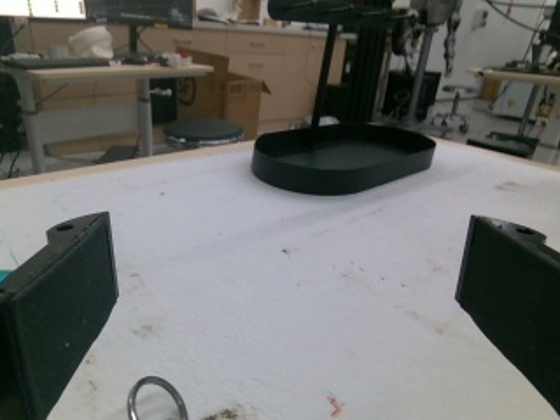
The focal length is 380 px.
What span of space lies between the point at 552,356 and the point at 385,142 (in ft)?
1.922

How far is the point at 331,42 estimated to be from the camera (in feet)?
1.648

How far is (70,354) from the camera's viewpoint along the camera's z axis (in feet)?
0.216

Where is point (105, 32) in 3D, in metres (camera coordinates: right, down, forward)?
(-0.789, -0.806, 1.654)

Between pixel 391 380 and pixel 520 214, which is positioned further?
pixel 520 214

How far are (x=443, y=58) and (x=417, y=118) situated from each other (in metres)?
0.692

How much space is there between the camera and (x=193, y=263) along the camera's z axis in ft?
0.911

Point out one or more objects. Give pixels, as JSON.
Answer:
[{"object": "key ring", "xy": [160, 399]}]

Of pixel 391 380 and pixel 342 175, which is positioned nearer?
pixel 391 380

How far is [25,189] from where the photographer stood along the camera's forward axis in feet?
1.197

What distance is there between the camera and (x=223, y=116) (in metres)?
2.264

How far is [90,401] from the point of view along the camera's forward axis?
0.166 metres

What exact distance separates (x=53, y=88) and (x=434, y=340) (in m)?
2.340

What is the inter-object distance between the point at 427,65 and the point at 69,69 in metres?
3.430

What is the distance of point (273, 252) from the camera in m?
0.301

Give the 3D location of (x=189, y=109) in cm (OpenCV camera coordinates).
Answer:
(-59.3, -66.0, 245.1)

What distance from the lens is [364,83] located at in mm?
2749

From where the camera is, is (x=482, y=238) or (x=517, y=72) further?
(x=517, y=72)
